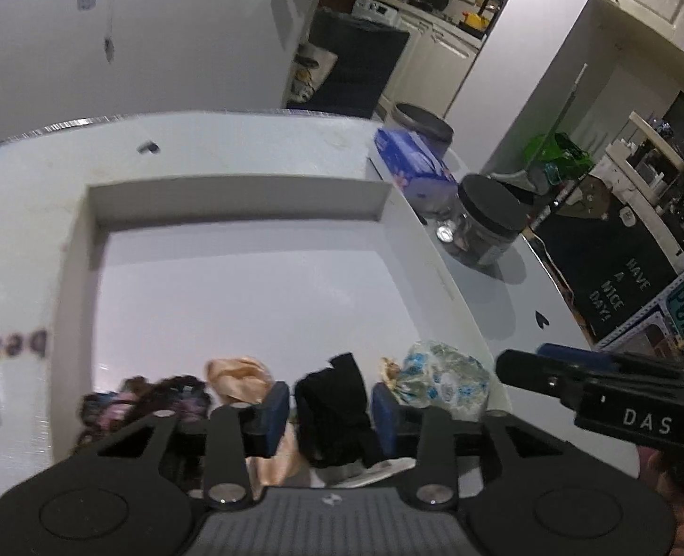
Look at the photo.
<question>Please identify which of pixel (180,105) and pixel (404,265) is nearest the camera.</question>
<answer>pixel (404,265)</answer>
<question>Tell me the distance between the camera and pixel (595,451).</question>
<answer>30.2cm</answer>
<question>Checking: how far is pixel (98,332) from my camera right now?</question>
<answer>22.3cm</answer>
